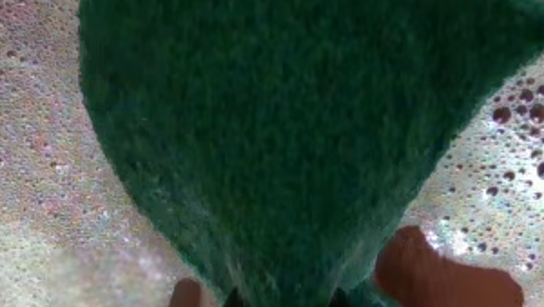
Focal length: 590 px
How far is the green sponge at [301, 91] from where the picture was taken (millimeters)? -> About 79 mm.
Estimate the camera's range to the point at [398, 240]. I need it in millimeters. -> 105 mm from the camera.
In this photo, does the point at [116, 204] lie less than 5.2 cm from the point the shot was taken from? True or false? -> False
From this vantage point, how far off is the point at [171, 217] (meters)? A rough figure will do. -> Close to 0.09 m.
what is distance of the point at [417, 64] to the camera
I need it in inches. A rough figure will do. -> It's roughly 3 in from the lens.
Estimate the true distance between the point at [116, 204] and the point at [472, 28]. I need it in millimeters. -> I get 68 mm.
